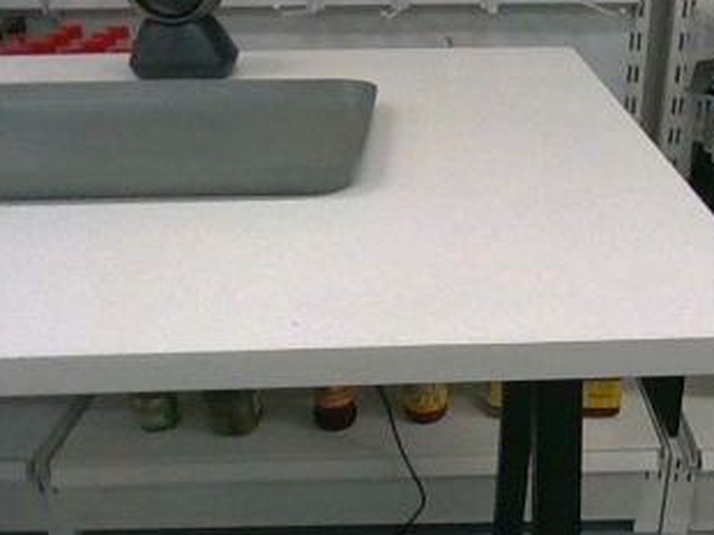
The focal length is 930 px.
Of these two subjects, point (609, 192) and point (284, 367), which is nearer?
point (284, 367)

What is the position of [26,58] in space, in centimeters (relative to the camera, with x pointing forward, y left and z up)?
(109.7, 35.9, 22.4)

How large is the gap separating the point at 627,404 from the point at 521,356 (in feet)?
3.445

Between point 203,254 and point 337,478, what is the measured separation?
87.3cm

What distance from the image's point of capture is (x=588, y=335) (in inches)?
16.66

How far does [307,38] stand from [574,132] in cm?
85.9

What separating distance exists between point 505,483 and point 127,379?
751mm

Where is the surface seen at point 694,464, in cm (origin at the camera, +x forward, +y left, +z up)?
(128.3, -49.4, -28.7)

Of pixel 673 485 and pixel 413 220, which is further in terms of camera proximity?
pixel 673 485

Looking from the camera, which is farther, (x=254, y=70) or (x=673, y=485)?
(x=673, y=485)

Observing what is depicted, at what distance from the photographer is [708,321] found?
1.406 feet

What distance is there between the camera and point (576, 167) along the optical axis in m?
0.656

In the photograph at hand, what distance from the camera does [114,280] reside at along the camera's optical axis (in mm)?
507

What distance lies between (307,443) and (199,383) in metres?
0.965

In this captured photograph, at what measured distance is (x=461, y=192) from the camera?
24.18 inches

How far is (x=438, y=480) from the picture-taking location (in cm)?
133.7

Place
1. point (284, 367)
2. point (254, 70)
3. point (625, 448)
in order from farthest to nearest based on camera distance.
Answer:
1. point (625, 448)
2. point (254, 70)
3. point (284, 367)

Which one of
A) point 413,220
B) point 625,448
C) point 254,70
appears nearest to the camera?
point 413,220

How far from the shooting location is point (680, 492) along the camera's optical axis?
1328 millimetres

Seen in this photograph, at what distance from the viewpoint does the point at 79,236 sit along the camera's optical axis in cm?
57.2

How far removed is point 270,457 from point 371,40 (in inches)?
26.44

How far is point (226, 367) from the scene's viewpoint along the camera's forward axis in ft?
1.405

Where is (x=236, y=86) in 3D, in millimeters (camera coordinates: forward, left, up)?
(829, 101, 152)
